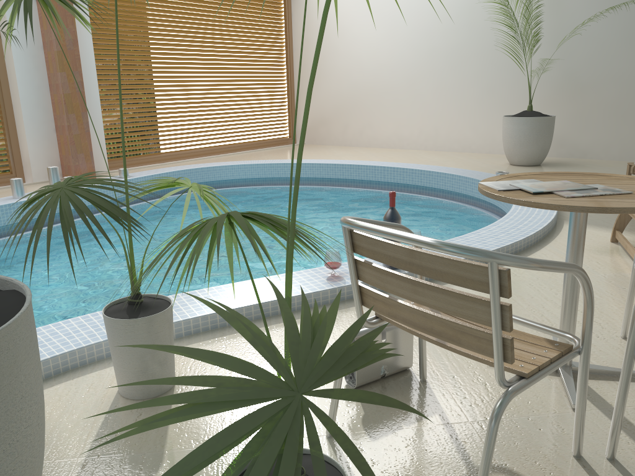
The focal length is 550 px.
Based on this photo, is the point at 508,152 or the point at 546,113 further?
the point at 546,113

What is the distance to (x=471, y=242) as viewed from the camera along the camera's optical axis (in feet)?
11.7

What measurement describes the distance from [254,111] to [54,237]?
18.8 ft

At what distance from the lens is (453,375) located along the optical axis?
6.93 ft

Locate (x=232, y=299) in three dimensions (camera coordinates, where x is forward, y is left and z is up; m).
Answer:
(2.73, 0.42, -0.30)

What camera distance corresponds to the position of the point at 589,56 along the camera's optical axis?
750cm

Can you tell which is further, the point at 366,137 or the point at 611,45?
the point at 366,137

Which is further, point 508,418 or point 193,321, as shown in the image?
point 193,321

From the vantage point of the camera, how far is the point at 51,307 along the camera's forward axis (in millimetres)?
3593

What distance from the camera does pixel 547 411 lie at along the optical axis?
186cm

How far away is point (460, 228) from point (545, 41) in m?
4.14

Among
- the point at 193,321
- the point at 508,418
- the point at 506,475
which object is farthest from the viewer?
the point at 193,321

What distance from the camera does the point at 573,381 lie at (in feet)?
6.54

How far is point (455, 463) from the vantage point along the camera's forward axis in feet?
5.33

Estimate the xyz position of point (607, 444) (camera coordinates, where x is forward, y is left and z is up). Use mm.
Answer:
(1618, -853, -607)

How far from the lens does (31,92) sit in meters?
6.72

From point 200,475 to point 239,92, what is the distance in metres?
9.10

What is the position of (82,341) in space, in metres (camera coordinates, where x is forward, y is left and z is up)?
(2.30, 0.98, -0.43)

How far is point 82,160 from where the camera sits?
704 cm

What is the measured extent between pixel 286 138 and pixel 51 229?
31.2ft

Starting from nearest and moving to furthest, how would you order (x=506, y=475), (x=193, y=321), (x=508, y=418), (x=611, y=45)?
1. (x=506, y=475)
2. (x=508, y=418)
3. (x=193, y=321)
4. (x=611, y=45)

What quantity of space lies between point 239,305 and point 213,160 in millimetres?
6407

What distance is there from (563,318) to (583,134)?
21.7ft
